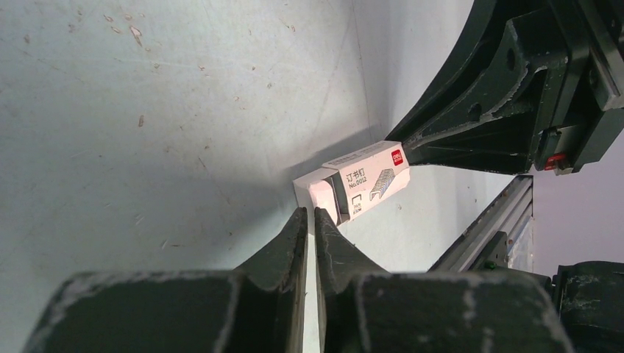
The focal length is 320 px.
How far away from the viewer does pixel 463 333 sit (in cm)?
3.0

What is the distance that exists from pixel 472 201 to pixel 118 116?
348 mm

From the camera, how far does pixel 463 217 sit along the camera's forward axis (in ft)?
1.093

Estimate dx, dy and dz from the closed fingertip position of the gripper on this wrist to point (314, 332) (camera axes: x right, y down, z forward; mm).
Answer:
(2, 68, 25)

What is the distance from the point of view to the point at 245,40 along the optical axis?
0.136m

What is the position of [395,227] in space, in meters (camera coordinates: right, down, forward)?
(0.060, 0.037, 0.232)

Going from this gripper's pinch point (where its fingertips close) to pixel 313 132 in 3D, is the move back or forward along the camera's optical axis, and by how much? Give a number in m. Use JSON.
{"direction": "forward", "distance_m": 0.018}

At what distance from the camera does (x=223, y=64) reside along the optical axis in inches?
5.08

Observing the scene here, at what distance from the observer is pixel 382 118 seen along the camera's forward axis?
0.703ft

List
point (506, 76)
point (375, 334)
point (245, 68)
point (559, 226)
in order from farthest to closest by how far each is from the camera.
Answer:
point (559, 226), point (245, 68), point (506, 76), point (375, 334)

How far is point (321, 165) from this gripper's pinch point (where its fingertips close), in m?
0.034

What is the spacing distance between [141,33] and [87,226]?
0.066 m

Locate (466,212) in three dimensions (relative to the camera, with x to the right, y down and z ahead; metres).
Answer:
(0.163, 0.038, 0.337)

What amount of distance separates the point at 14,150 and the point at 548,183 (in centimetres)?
68.6

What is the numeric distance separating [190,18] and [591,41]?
137mm

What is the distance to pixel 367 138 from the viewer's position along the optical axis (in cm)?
20.3

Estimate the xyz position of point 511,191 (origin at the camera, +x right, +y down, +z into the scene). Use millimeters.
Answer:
(310, 22, 493)

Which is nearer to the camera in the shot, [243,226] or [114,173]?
[114,173]

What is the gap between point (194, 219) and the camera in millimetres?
123

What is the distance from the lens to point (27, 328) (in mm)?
89

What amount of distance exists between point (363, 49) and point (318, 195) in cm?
10.4

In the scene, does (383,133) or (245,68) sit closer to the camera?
(245,68)

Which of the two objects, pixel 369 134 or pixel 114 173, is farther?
pixel 369 134

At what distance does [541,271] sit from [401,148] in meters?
0.596

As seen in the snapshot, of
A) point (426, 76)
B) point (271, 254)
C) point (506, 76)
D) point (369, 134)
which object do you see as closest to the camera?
point (271, 254)

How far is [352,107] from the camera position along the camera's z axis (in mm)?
191

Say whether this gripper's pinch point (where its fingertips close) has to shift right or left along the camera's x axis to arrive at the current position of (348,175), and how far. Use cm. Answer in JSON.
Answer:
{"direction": "right", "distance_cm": 1.9}
